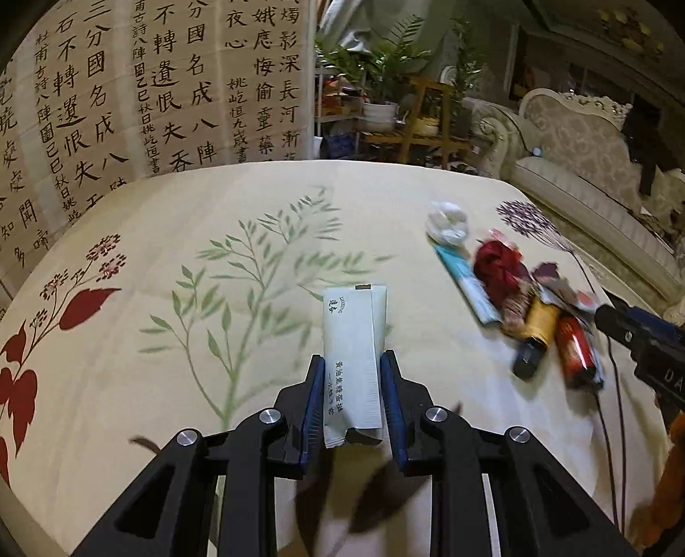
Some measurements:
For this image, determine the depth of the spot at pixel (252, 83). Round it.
70 cm
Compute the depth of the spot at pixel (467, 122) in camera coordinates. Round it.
110 cm
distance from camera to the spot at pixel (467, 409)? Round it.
13 cm
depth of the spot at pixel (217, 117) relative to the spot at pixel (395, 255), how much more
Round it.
46 cm
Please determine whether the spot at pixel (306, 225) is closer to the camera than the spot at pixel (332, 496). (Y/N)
N
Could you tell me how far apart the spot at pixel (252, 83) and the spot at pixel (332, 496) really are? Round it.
99 cm
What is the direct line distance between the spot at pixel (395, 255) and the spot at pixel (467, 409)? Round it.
14 cm
